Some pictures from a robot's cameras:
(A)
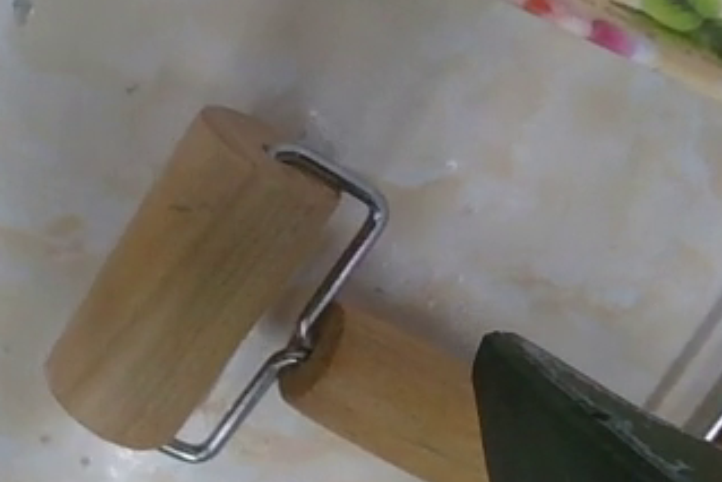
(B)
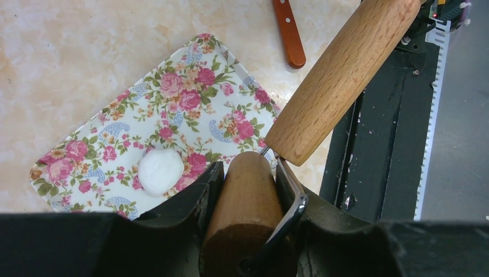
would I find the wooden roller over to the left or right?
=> Right.
